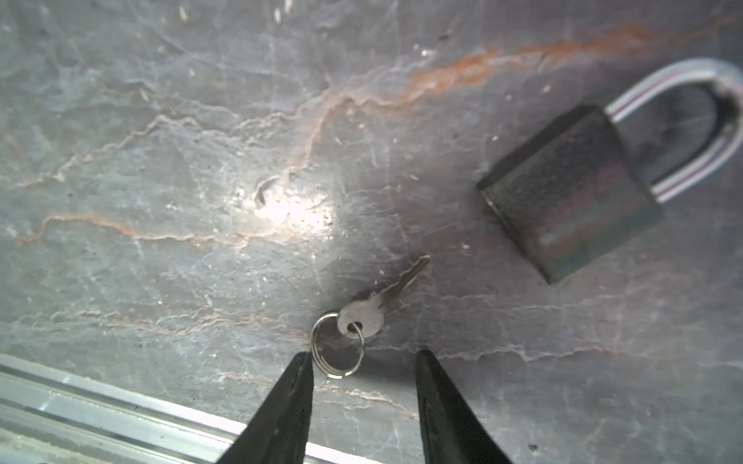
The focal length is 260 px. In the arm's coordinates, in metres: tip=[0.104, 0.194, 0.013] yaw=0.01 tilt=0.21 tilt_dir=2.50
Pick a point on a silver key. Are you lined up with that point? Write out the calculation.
Silver key: at (362, 311)
Going straight down, the gripper lands at: (365, 357)
Gap right in the image ~ -0.001 m
Gap up in the image ~ 0.022 m
Image right, in the arm's axes = (cos(yaw), sin(yaw)) = (cos(0.01), sin(0.01)) = (1.000, 0.010)
Image up, in the arm's axes = (-sin(yaw), cos(yaw)) = (-0.010, 1.000)
Move = gap right * image right + gap up * image up = -0.001 * (1.000, 0.010) + 0.022 * (-0.010, 1.000) = (-0.001, 0.022) m
Goal = tip + move = (0.104, 0.194) + (-0.001, 0.022) = (0.103, 0.216) m
Length of the move = sqrt((-0.001)**2 + 0.022**2) = 0.022 m
Lined up (within 0.02 m)? 0.022 >= 0.02, so no
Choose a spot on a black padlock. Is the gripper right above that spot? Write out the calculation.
Black padlock: at (569, 197)
Going straight down, the gripper lands at: (365, 357)
Gap right in the image ~ 0.050 m
Gap up in the image ~ 0.065 m
Image right, in the arm's axes = (cos(yaw), sin(yaw)) = (cos(0.01), sin(0.01)) = (1.000, 0.010)
Image up, in the arm's axes = (-sin(yaw), cos(yaw)) = (-0.010, 1.000)
Move = gap right * image right + gap up * image up = 0.050 * (1.000, 0.010) + 0.065 * (-0.010, 1.000) = (0.049, 0.066) m
Goal = tip + move = (0.104, 0.194) + (0.049, 0.066) = (0.153, 0.260) m
Length of the move = sqrt(0.049**2 + 0.066**2) = 0.082 m
Lined up (within 0.02 m)? 0.082 >= 0.02, so no
